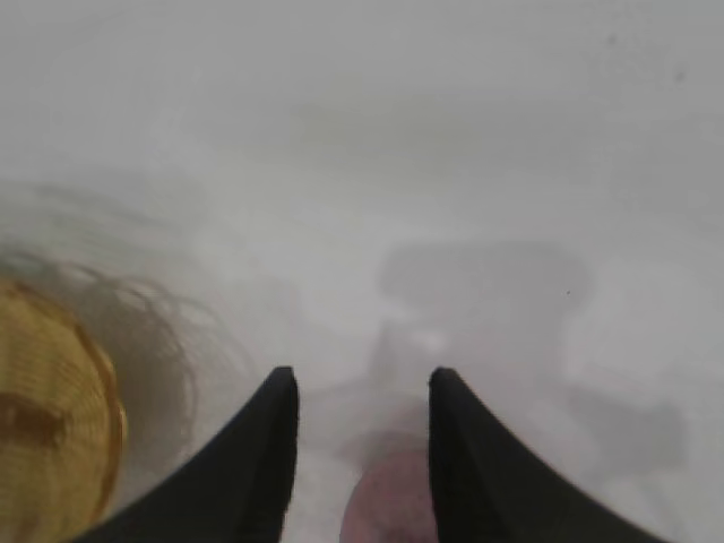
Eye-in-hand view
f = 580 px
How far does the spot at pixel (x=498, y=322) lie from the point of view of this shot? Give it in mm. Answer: 264
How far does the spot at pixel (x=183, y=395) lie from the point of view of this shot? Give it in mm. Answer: 289
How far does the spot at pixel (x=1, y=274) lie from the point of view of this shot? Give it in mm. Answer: 321
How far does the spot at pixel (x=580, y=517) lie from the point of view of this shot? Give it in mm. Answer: 71
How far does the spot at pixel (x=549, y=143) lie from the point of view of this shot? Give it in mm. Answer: 271
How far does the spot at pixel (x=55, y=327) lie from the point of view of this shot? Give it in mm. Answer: 305
